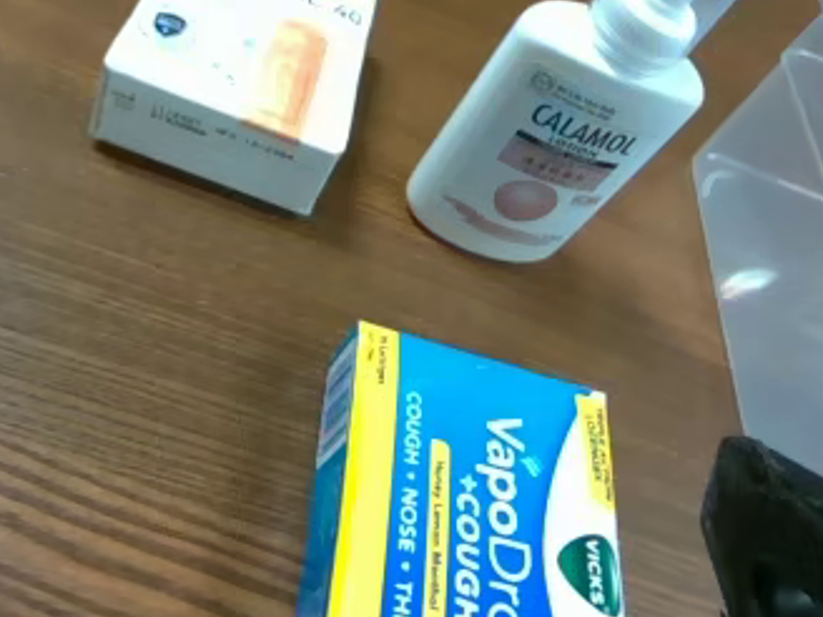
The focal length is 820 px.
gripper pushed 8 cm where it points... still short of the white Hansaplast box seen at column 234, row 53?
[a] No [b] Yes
[b]
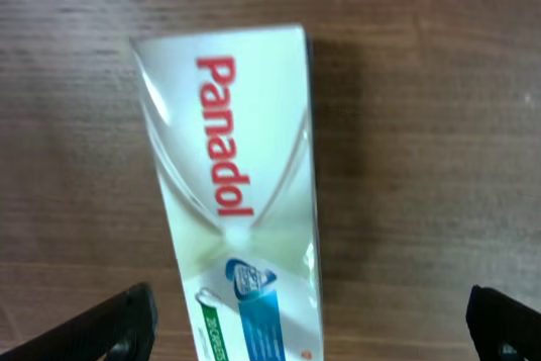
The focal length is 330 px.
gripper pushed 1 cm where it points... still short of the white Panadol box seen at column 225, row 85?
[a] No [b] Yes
[b]
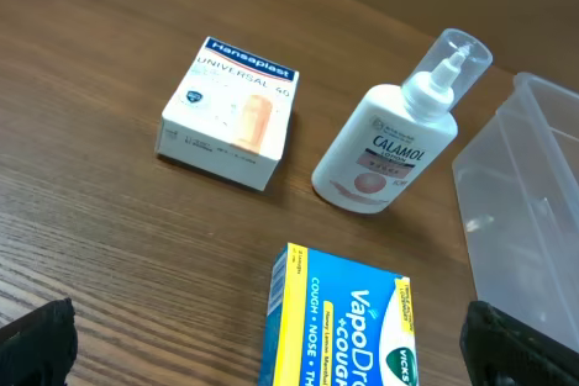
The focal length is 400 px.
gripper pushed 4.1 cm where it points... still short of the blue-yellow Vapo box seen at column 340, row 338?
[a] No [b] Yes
[b]
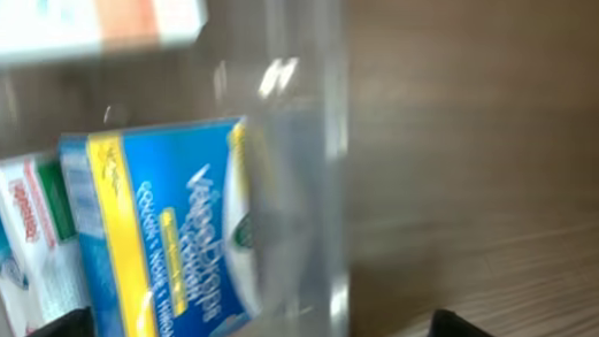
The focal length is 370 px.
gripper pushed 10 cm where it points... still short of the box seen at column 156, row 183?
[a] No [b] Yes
[a]
